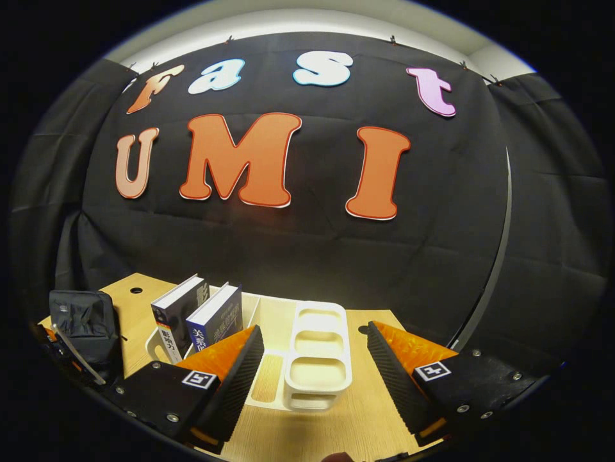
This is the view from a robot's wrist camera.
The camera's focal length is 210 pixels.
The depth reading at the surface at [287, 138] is 19.7 inches.
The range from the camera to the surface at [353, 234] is 22.4 inches.
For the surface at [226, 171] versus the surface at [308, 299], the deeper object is the surface at [308, 299].
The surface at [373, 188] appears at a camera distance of 20.8 inches.
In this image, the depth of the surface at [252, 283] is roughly 25.1 inches.
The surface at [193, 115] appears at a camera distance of 19.4 inches.
